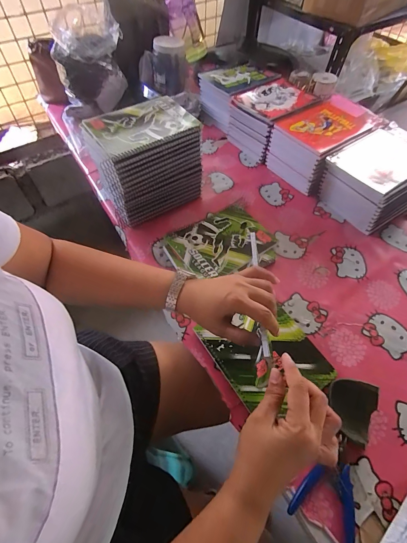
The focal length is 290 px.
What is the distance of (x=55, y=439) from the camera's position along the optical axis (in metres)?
0.225

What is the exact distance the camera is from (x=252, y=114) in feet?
2.407

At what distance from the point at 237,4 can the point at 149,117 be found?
919 millimetres

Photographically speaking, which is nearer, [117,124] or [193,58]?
[117,124]

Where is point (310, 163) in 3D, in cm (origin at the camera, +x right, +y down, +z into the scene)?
(24.5, -24.9, 65.7)

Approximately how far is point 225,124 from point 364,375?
73.4cm

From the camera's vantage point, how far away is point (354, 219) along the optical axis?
662 millimetres

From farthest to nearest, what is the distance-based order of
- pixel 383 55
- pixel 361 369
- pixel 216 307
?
pixel 383 55, pixel 361 369, pixel 216 307

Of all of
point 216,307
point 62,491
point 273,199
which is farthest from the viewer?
point 273,199

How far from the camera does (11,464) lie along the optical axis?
0.192m

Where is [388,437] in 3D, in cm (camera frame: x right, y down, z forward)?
(28.0, 25.1, 43.3)

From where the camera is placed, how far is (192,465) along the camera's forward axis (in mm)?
968

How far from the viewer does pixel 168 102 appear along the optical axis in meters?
0.610

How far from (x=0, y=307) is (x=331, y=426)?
343mm

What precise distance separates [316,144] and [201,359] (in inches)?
21.37

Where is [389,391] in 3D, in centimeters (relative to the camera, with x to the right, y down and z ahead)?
(30.3, 19.6, 46.8)

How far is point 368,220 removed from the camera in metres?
0.637

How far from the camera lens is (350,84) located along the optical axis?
44.60 inches

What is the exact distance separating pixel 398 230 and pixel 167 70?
83.9 cm

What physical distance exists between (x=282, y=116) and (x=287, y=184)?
16.6 cm

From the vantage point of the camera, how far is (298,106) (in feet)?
2.443

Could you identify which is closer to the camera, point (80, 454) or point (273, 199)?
point (80, 454)

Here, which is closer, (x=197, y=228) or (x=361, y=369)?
(x=361, y=369)
